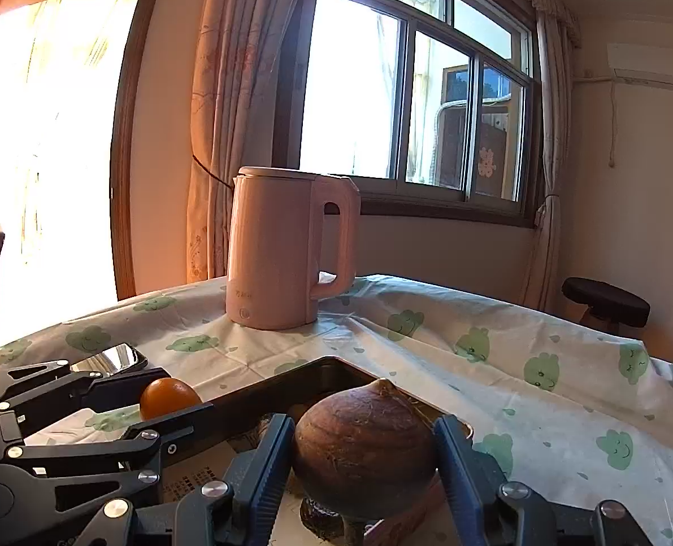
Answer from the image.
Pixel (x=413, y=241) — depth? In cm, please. 156.7cm from the camera.
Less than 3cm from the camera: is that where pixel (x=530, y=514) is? no
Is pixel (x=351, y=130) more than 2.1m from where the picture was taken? no
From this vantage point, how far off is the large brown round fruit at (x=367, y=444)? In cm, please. I'd say 8.7cm.
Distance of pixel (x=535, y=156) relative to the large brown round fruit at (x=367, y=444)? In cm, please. About 246.8cm apart.
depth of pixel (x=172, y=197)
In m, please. Close to 0.991m.
